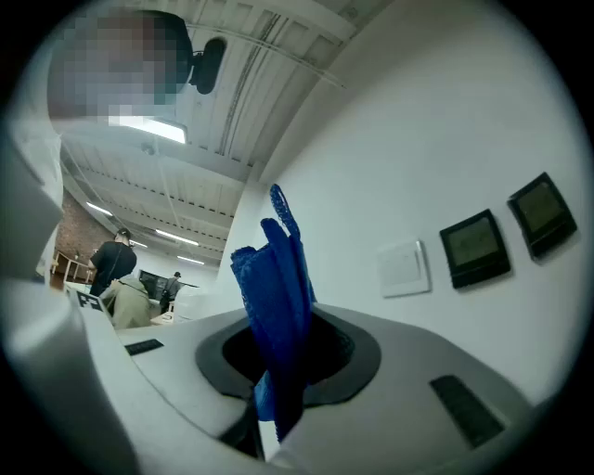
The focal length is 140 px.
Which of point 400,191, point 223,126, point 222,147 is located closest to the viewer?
point 400,191

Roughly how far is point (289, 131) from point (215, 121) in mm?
970

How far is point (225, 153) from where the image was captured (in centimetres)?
152.1

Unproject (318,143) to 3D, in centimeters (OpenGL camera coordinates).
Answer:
(11.9, 50.9, -68.9)

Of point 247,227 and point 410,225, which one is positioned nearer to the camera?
point 410,225

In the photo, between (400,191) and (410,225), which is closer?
(410,225)

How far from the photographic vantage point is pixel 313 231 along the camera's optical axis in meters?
0.493

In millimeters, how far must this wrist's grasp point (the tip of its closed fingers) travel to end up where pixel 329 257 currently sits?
296

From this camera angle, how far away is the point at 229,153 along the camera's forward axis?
4.987 feet

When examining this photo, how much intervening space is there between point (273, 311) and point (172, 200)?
133.73 inches

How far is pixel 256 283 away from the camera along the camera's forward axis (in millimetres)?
69

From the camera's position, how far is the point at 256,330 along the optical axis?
0.219 ft

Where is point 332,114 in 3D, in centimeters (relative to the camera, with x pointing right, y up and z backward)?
(20.1, 68.7, -63.8)

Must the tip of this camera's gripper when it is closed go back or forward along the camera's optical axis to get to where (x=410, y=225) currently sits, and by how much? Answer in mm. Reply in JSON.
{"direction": "forward", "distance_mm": 108}

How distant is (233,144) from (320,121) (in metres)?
1.173

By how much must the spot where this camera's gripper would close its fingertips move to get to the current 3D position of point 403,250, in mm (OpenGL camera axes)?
(193, 26, -105)

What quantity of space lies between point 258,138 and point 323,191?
4.448ft

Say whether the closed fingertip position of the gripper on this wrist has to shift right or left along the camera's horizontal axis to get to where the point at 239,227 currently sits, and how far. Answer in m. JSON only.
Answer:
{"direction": "left", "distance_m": 0.533}

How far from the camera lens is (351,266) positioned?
309 mm

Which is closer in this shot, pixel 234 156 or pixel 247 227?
pixel 247 227

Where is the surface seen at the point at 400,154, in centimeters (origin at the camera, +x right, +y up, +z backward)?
(24.4, 19.2, -26.0)

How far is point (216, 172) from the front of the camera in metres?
1.465

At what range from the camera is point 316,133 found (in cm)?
77.0

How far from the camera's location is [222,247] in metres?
3.466

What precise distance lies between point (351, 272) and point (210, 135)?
2017 mm

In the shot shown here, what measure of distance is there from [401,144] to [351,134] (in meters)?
0.258

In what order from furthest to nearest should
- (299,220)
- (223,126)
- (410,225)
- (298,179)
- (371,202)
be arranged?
(223,126) → (298,179) → (299,220) → (371,202) → (410,225)
